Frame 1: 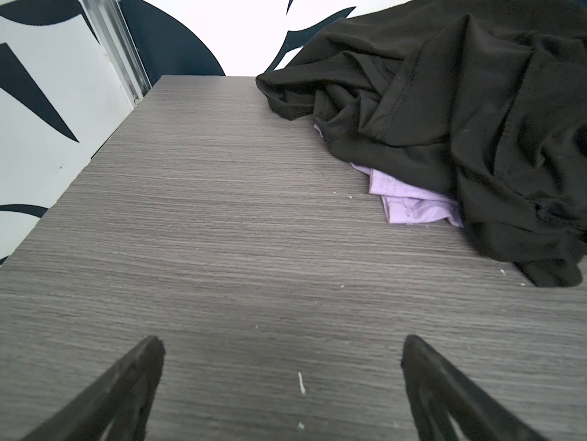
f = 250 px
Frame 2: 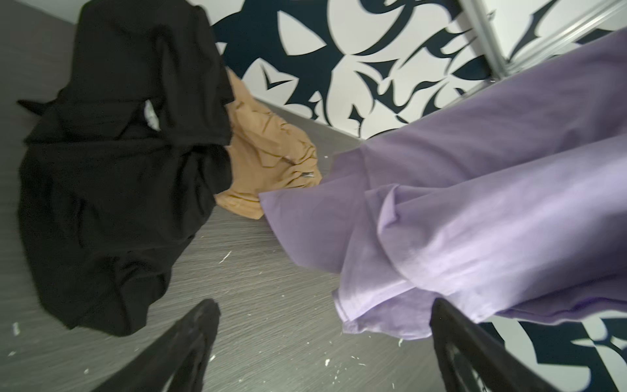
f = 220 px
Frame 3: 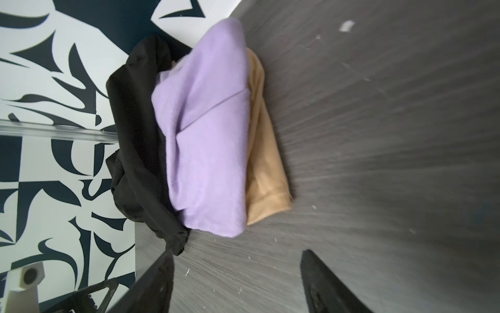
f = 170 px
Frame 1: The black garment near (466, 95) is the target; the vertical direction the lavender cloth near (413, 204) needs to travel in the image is up.
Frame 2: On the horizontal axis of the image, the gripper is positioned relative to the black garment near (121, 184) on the right.
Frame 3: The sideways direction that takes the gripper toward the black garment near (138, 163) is left.
